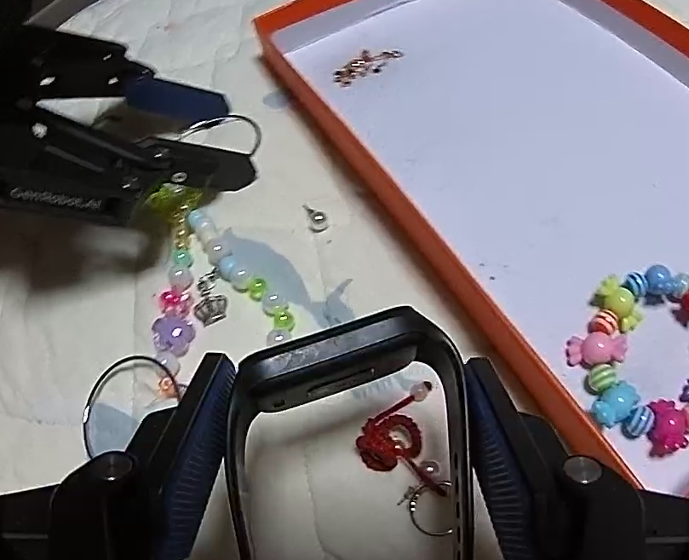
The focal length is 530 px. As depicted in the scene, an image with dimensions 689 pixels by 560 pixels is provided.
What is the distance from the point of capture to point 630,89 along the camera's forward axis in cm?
22.9

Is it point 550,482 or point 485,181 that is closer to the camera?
point 550,482

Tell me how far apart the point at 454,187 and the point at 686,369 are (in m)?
0.120

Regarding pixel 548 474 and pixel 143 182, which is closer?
pixel 548 474

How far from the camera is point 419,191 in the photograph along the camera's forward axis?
218mm

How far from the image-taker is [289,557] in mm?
148

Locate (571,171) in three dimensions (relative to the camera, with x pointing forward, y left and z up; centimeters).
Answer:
(20.9, -9.9, 4.5)

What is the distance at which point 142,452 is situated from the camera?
85 millimetres

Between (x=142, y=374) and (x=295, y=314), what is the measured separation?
65 mm

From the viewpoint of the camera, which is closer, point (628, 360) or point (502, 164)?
point (628, 360)

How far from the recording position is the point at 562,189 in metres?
0.205

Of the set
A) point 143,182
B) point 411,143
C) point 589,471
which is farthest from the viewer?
point 411,143

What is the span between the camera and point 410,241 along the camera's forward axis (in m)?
0.206

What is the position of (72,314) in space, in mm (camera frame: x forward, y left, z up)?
(212, 121, -18)

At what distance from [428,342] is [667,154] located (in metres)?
0.168

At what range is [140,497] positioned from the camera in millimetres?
75

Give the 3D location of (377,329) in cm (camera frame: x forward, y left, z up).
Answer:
(12.4, -0.8, -1.2)

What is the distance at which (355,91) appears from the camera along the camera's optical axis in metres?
0.258

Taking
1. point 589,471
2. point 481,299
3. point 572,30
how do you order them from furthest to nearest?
1. point 572,30
2. point 481,299
3. point 589,471

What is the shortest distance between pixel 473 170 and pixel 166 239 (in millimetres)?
140

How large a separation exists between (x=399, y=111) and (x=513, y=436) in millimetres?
191

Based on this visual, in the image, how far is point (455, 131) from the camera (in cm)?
23.2

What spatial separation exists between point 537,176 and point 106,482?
0.199 m
